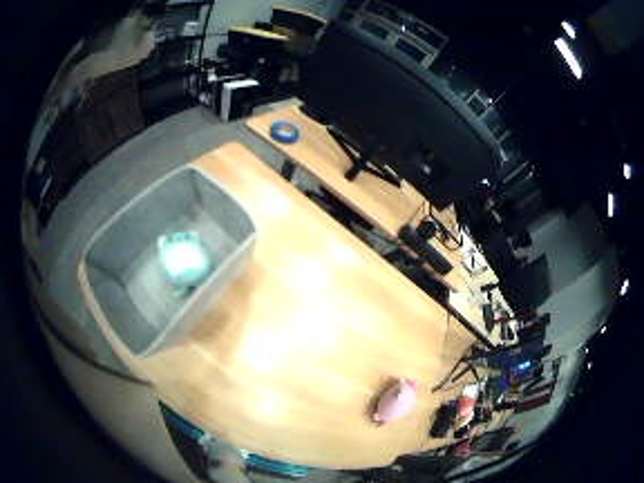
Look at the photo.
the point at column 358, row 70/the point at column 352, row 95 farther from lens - The point at column 352, row 95.
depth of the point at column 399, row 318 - 54.9 centimetres.
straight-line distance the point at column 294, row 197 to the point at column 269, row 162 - 126.4 centimetres.
